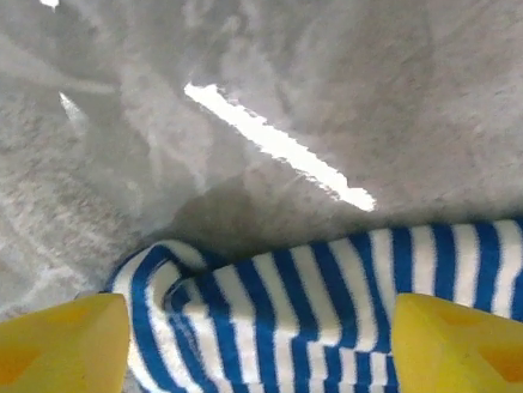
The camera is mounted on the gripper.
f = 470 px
[request] In the image, to point at the striped cloth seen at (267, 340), up or down for the end effector? Answer in a sentence.
[reply] It's down.
[request] If the end effector travels 2cm straight along where it's pointed, does it stop short of the striped cloth?
[reply] no
